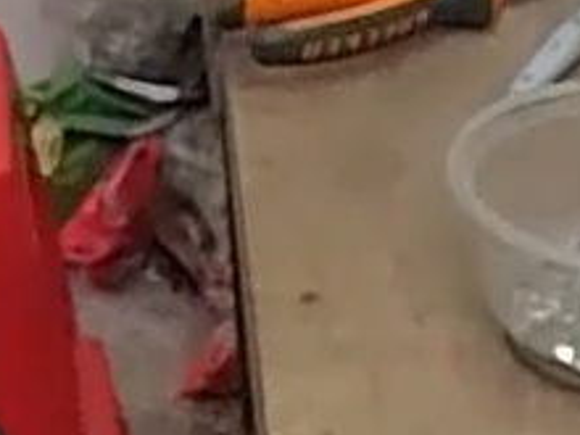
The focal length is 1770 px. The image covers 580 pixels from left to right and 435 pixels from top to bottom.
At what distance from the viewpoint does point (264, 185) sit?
2.182ft

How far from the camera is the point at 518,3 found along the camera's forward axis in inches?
29.98

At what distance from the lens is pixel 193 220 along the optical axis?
5.535 feet

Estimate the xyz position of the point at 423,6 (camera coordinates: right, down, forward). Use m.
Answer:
(0.055, -0.088, 0.738)

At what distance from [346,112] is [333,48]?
30 millimetres

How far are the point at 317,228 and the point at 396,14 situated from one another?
0.123 meters

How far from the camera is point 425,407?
0.568 metres

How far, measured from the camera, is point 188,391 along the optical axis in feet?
5.271

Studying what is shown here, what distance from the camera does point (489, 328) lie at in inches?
23.28

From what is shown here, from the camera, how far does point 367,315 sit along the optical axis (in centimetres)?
60.7

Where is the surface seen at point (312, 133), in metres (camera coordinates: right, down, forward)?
(0.009, -0.033, 0.692)

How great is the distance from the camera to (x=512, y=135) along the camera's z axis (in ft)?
1.972

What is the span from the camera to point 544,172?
1.981 ft

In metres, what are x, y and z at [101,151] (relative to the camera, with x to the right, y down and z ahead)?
(-0.174, -0.062, 1.699)
